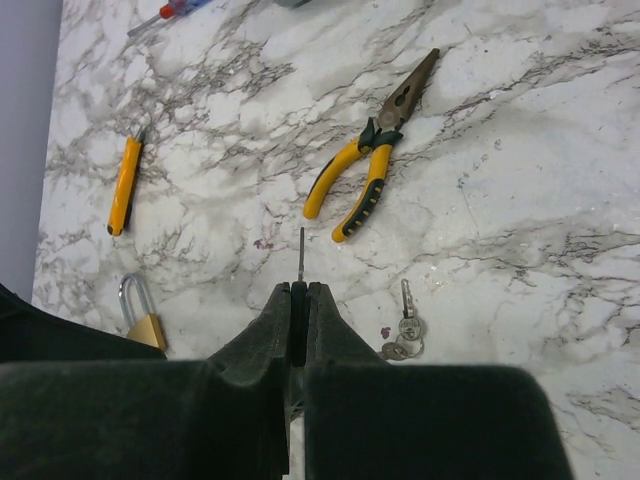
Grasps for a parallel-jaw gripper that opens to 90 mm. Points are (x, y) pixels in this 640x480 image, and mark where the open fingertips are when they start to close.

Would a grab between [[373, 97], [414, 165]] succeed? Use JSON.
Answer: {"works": true}

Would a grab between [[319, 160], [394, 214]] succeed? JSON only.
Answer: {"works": true}

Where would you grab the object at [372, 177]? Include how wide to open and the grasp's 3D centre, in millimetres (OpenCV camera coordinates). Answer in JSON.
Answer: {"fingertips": [[351, 130], [407, 163]], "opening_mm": 61, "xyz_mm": [44, -77, 311]}

